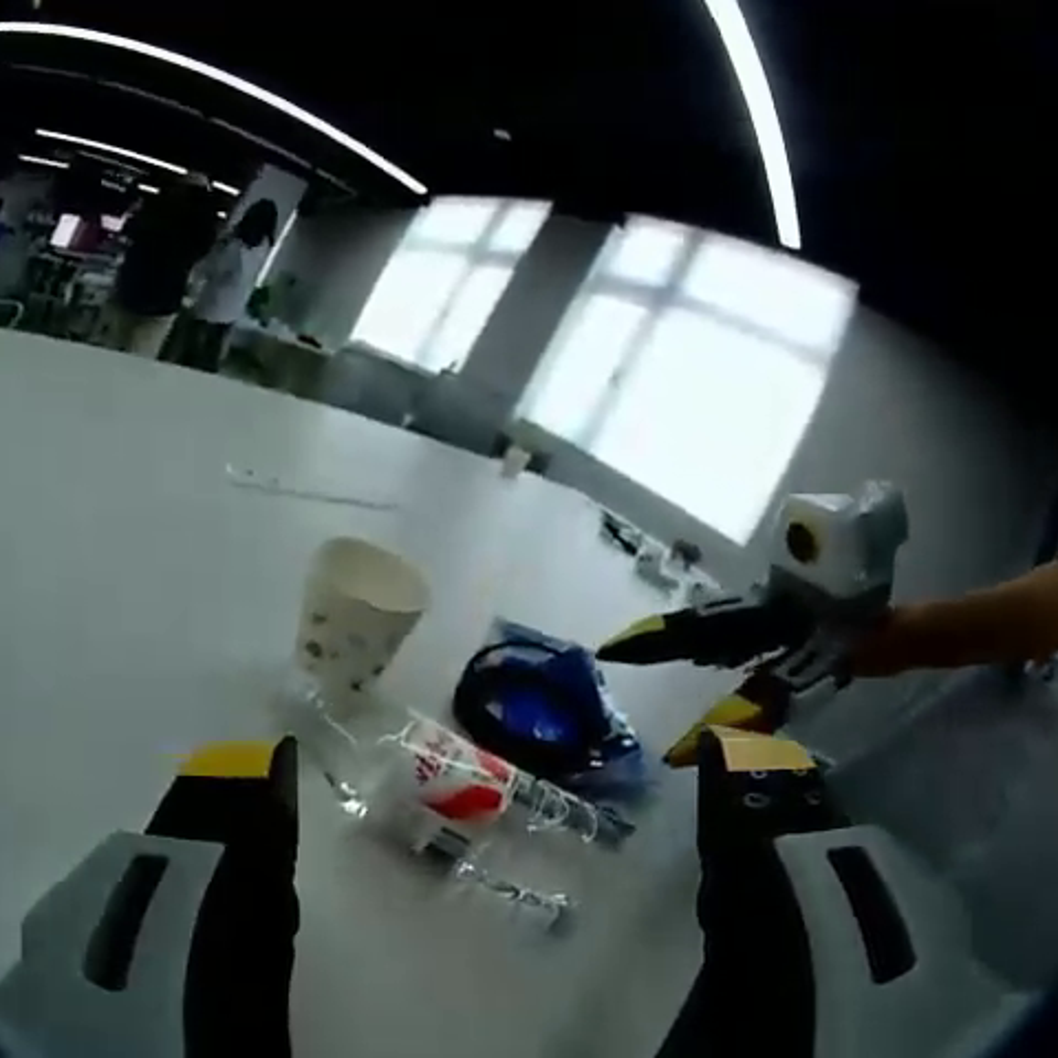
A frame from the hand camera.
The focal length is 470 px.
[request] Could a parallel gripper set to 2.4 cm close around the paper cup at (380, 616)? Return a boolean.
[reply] false
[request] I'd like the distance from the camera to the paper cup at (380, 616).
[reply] roughly 22 cm
